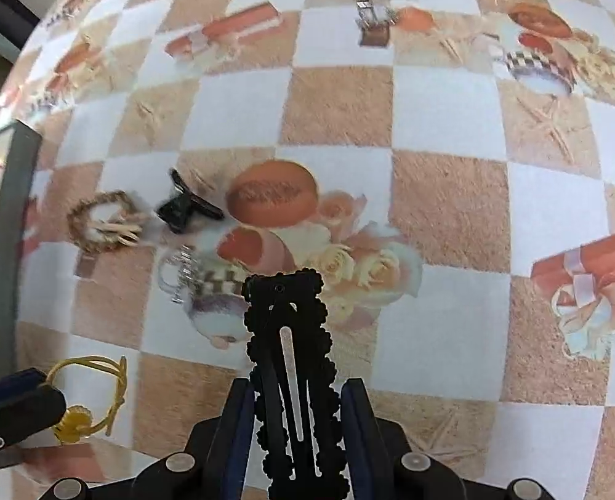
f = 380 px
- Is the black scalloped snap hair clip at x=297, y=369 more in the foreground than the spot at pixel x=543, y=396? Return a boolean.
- true
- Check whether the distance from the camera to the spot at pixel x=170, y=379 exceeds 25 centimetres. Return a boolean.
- false
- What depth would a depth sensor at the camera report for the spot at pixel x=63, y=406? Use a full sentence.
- The image puts the spot at pixel x=63, y=406 at a depth of 13 centimetres.
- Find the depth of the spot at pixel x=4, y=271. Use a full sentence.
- From the viewpoint of this photo, the spot at pixel x=4, y=271 is 23 centimetres away.
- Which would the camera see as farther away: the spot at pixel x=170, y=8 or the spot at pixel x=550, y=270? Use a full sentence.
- Depth comparison of the spot at pixel x=170, y=8 and the spot at pixel x=550, y=270: the farther is the spot at pixel x=170, y=8.
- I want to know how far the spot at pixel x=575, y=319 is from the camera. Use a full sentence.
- The distance from the camera to the spot at pixel x=575, y=319 comes out to 16 centimetres.
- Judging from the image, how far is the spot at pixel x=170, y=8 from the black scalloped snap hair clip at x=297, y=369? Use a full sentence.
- Measured point to point, the spot at pixel x=170, y=8 and the black scalloped snap hair clip at x=297, y=369 are 34 centimetres apart.
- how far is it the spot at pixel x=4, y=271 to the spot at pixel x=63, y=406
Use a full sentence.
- The real-world distance between the spot at pixel x=4, y=271 and the spot at pixel x=63, y=406 is approximately 17 centimetres.
